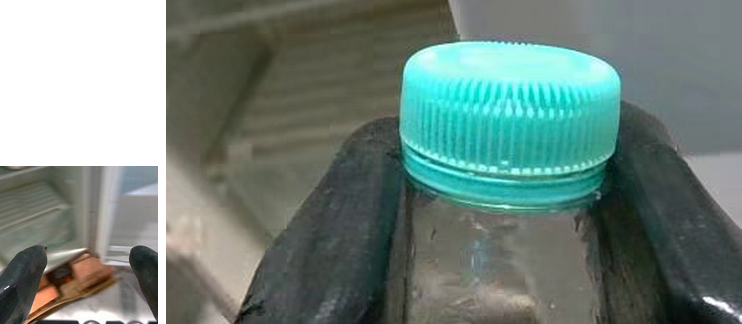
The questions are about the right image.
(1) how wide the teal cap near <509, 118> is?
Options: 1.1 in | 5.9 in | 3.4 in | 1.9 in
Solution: 1.1 in
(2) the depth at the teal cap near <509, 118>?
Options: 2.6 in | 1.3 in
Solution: 2.6 in
